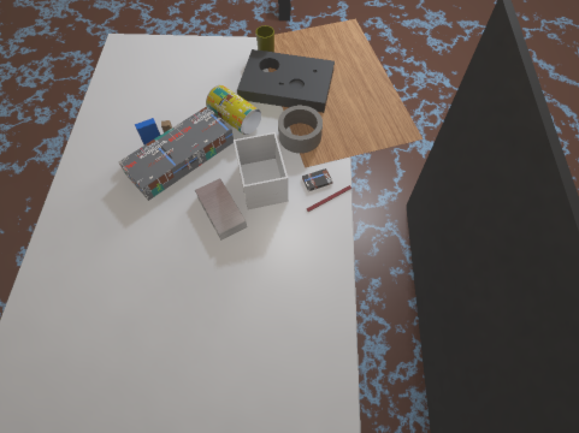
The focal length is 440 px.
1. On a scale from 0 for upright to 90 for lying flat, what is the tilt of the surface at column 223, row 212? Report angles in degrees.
about 90 deg
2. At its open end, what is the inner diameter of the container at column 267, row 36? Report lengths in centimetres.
about 4 centimetres
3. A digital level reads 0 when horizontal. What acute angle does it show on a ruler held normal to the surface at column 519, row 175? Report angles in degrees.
about 0 deg
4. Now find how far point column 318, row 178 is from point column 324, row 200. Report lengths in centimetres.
about 5 centimetres
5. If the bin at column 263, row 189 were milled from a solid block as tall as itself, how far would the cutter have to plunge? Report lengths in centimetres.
about 9 centimetres
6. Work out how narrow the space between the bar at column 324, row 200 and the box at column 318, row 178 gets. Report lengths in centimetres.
about 2 centimetres
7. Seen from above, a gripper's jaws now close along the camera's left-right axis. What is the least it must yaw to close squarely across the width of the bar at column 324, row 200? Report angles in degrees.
about 60 deg
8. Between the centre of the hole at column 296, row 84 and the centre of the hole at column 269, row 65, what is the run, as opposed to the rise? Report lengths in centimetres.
about 9 centimetres
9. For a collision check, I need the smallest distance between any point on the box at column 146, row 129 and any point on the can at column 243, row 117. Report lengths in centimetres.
about 12 centimetres
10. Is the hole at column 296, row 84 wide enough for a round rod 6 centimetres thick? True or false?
false
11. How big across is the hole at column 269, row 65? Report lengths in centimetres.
about 5 centimetres
